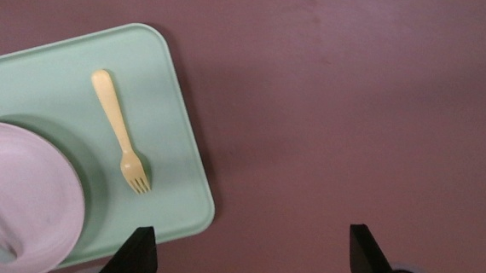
Ignoring sideways offset, the fork is ahead of the fingertips along the gripper's pointing direction by 9.3 in.
Ignoring sideways offset, the tray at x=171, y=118 is ahead of the fingertips along the gripper's pointing direction by 9.5 in.
Ignoring sideways offset, the plate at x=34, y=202 is ahead of the fingertips along the gripper's pointing direction by 9.2 in.
